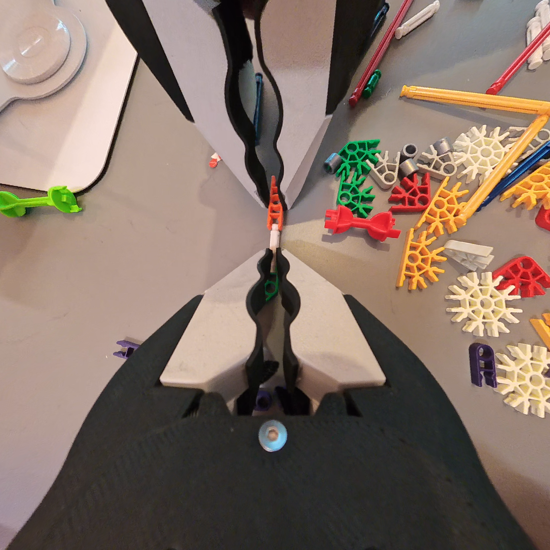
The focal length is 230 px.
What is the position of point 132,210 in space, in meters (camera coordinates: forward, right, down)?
(0.173, -0.107, -0.048)

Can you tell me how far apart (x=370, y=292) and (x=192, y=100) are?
13.9cm

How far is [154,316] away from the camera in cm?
16.2

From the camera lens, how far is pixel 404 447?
1.85 inches

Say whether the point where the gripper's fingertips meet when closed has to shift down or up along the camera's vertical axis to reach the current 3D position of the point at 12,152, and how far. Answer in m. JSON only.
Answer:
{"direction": "up", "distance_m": 0.084}

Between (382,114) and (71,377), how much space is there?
0.938ft

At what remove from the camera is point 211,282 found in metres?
0.160

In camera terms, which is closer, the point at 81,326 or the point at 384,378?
the point at 384,378

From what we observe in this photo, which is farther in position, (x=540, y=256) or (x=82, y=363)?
(x=82, y=363)

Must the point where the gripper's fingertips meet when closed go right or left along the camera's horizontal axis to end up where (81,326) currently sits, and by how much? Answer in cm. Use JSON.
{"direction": "left", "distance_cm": 14.0}

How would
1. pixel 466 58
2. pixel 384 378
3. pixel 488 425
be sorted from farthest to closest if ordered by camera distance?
pixel 466 58 → pixel 488 425 → pixel 384 378

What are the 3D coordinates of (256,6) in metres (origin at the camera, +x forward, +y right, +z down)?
(0.103, -0.008, -0.120)

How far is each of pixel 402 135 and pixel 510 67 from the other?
70 millimetres

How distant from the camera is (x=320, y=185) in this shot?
0.160 m

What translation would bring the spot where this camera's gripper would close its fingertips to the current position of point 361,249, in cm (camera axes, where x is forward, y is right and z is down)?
(0.0, 5.7, -0.2)

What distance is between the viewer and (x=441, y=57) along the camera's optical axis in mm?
161

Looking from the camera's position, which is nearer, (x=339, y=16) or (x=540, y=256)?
(x=339, y=16)

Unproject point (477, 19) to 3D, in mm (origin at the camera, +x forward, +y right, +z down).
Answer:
(162, 142, -179)

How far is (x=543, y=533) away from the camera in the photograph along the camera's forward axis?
12.3cm

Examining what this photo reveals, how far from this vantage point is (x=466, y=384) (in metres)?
0.136

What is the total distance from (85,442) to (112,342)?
0.132 metres

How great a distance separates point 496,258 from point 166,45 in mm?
200

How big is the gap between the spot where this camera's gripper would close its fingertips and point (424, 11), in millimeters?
197

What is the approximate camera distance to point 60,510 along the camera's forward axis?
4.3cm

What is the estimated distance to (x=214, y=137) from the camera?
0.114 m

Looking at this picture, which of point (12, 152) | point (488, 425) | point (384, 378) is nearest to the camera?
point (384, 378)

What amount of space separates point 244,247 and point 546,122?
199 mm
